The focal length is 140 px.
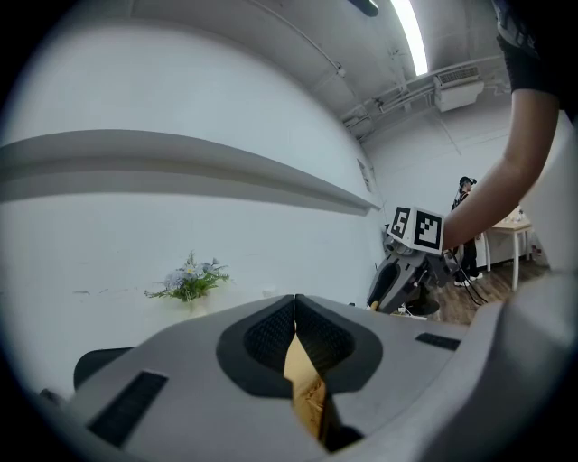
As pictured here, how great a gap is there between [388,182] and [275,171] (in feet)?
8.377

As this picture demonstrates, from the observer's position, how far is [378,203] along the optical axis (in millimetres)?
2195

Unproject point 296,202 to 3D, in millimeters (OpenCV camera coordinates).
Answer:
(36, -187, 913)

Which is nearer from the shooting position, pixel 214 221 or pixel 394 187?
pixel 214 221

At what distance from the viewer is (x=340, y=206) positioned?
4.513ft

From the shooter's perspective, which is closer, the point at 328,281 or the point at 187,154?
the point at 187,154

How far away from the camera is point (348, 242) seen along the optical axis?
4.401ft

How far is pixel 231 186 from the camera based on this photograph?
2.013 ft

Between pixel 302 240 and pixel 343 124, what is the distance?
2.435 meters

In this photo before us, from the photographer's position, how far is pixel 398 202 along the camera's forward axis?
2.136 m

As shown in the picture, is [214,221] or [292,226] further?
[292,226]

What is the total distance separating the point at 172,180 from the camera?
43.2 cm

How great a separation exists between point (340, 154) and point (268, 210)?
1.131 m

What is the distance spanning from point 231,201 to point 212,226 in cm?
14.9

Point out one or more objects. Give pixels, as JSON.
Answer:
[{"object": "person", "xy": [465, 194]}, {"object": "strip light", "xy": [417, 37]}]

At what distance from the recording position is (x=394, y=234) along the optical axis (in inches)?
8.56

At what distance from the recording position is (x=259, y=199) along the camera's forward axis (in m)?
0.711

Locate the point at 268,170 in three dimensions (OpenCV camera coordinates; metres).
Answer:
(-0.122, -0.319, 0.696)
